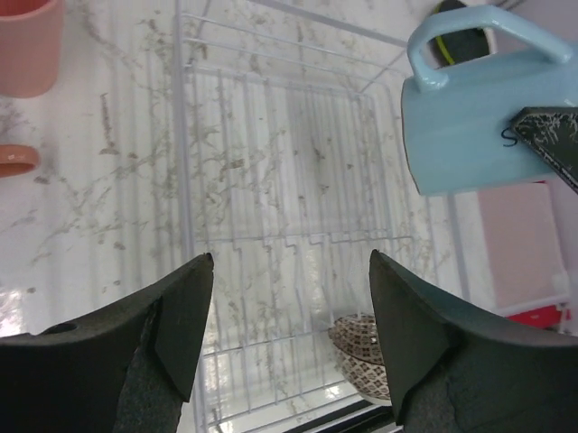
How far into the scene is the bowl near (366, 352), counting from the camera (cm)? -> About 34.3 centimeters
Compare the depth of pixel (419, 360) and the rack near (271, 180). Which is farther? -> The rack near (271, 180)
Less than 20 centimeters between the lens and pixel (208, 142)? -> No
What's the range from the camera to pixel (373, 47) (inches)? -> About 21.7 inches
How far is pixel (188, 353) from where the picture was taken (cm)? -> About 11.4 centimeters
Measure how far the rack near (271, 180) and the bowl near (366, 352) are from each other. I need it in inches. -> About 8.4 inches
